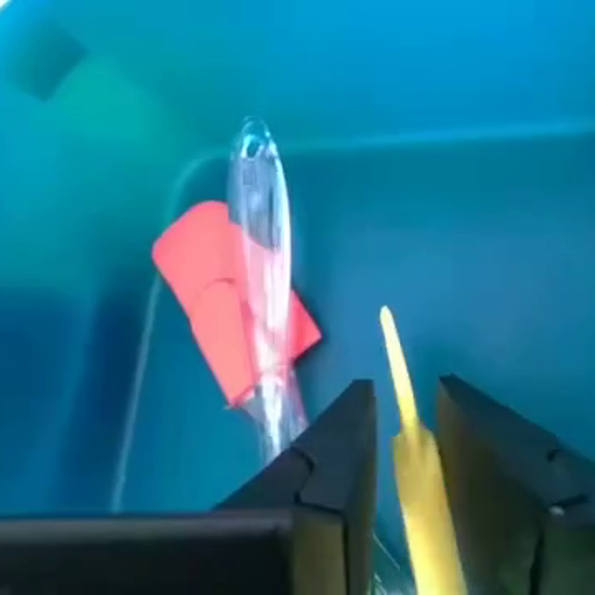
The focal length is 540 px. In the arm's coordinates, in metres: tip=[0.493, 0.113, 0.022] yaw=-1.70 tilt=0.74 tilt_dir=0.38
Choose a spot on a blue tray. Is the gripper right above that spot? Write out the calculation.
Blue tray: pixel (580, 167)
Going straight down, the gripper lands at: (412, 399)
Offset right in the image ≈ 0.040 m
Offset up in the image ≈ 0.053 m
Image right, in the arm's axes = (cos(yaw), sin(yaw)) = (cos(-1.70), sin(-1.70)) = (-0.129, -0.992)
Image up, in the arm's axes = (-sin(yaw), cos(yaw)) = (0.992, -0.129)
Move = offset right × image right + offset up × image up = 0.040 × (-0.129, -0.992) + 0.053 × (0.992, -0.129) = (0.047, -0.047) m
New position = tip + move = (0.493, 0.113) + (0.047, -0.047) = (0.540, 0.066) m
Length of the move = √(0.047² + (-0.047)²) = 0.066 m
Lined up (within 0.02 m)? 0.066 ≥ 0.02, so no
